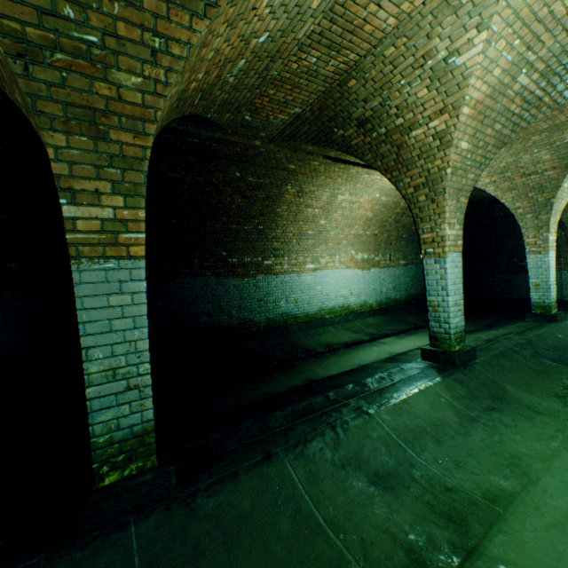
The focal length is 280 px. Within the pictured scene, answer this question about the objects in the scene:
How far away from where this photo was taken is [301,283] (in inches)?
364

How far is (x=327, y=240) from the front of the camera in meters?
9.73

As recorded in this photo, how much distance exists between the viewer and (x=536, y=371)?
487cm

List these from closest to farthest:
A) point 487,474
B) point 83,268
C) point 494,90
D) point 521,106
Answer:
point 83,268 < point 487,474 < point 494,90 < point 521,106

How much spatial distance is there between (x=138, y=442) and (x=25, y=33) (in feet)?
9.14

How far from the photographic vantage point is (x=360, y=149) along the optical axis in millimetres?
5066

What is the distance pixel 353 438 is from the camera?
9.75 ft

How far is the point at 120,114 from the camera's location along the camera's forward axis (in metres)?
2.04

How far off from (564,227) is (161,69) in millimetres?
14108

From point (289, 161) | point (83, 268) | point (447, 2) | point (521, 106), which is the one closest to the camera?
point (83, 268)

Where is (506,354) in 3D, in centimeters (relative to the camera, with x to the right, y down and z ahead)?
(409, 130, 523)

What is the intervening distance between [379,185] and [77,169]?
8.10 meters

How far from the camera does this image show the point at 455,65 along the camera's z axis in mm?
3434

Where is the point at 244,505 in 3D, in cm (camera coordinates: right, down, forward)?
(-31, 174, 223)

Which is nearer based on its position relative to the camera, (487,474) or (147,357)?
(147,357)

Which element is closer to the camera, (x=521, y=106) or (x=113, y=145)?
(x=113, y=145)

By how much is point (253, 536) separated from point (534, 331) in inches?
301

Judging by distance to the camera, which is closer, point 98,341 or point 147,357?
point 98,341

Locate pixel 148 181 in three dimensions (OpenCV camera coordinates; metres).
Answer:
(-2.88, -2.18, 6.05)

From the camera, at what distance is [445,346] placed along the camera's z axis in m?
4.85

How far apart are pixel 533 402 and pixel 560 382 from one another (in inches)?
42.7

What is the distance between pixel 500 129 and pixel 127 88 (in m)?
5.21

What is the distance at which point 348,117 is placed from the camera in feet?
15.1
